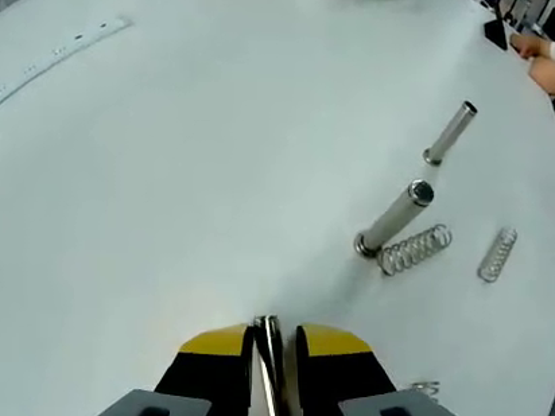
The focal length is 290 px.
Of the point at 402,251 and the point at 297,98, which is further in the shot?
the point at 297,98

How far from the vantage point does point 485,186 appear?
0.649 feet

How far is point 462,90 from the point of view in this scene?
27.6 cm

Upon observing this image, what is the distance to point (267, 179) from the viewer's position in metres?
0.167

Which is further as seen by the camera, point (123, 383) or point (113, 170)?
point (113, 170)

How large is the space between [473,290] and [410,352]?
0.065 meters

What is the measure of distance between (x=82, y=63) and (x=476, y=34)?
79.4 centimetres

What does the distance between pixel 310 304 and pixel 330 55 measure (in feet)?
0.764

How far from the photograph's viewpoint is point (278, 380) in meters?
0.112

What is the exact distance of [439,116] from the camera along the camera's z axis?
234mm

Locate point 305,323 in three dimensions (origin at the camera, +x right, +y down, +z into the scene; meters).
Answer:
(0.014, 0.055, 0.129)

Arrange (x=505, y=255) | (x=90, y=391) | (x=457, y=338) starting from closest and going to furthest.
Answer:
1. (x=90, y=391)
2. (x=457, y=338)
3. (x=505, y=255)

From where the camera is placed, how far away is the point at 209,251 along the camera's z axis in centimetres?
14.0

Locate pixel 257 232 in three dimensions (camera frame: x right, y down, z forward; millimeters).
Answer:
(-10, 13, 149)

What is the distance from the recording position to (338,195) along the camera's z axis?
168 millimetres

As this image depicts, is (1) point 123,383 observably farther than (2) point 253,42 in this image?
No

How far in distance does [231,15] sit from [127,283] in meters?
0.304

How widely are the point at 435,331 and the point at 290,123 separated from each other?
164 mm

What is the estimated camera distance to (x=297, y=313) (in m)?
0.131

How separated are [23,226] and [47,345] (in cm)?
7.6

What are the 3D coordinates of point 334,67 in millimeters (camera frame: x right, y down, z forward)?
(54, -130, 240)

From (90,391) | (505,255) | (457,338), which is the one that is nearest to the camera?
(90,391)

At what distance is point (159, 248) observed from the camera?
0.136 meters
